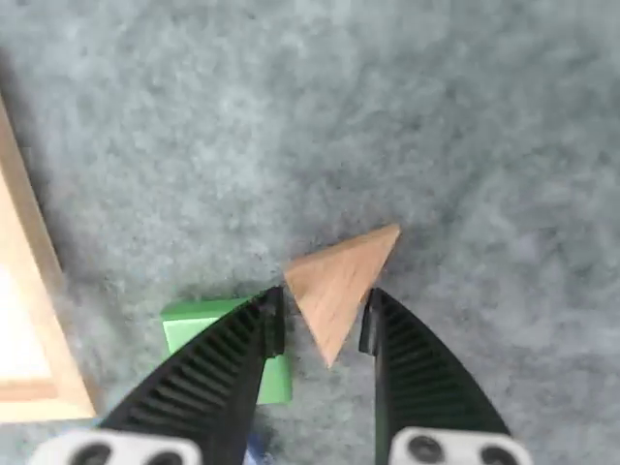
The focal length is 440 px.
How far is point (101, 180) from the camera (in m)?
0.121
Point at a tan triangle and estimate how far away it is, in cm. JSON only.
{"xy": [330, 280], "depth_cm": 12.2}
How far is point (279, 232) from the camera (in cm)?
12.5
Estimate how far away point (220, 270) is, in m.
0.131
